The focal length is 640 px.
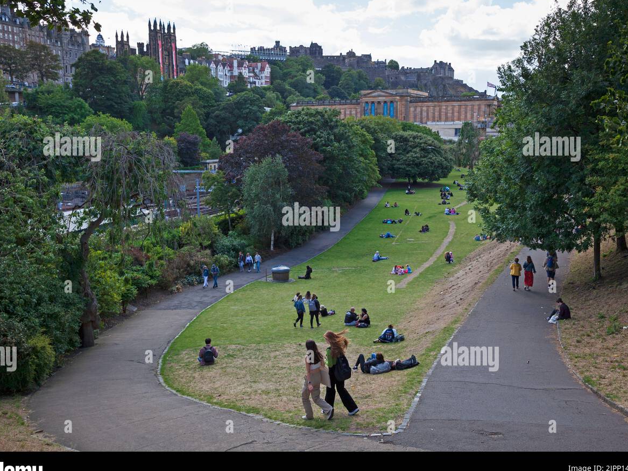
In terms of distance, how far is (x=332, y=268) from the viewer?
145ft

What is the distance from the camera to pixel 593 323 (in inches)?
796

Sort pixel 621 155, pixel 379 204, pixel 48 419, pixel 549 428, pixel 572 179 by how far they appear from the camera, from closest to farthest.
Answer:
pixel 549 428 → pixel 48 419 → pixel 621 155 → pixel 572 179 → pixel 379 204

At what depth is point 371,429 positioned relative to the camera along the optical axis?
1162 cm

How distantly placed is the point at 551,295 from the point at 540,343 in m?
7.68

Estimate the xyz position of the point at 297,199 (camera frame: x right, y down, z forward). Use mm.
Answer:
(-1349, -2909, 51715)

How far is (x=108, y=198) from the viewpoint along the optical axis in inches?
854

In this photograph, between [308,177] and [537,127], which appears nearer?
[537,127]

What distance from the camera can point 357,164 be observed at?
64224mm

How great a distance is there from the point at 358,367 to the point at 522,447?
8081mm

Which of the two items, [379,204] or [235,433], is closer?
[235,433]

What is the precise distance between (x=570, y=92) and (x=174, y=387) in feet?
56.2

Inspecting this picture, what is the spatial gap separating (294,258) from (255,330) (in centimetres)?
2207

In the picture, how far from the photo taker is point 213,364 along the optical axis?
20.6 metres

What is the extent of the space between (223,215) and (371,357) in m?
38.1

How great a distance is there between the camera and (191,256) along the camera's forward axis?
134 feet

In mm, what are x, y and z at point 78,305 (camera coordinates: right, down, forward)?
(-8266, 2459, 22437)

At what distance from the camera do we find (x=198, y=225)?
4091cm

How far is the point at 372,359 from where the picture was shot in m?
17.9

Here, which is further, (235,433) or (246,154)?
(246,154)

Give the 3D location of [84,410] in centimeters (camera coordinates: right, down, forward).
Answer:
(-535, 409, 1489)

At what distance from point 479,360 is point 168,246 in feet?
92.9

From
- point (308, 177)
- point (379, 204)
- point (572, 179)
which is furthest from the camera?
point (379, 204)
